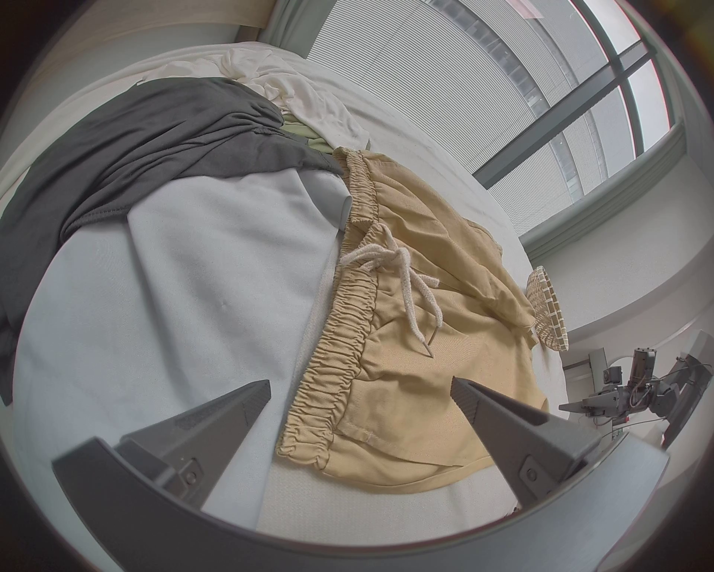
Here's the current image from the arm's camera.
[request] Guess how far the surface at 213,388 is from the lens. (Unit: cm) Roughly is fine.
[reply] 7cm.
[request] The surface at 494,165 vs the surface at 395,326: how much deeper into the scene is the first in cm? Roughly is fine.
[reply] 86cm.
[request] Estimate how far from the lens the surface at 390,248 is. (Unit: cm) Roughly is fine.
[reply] 16cm.
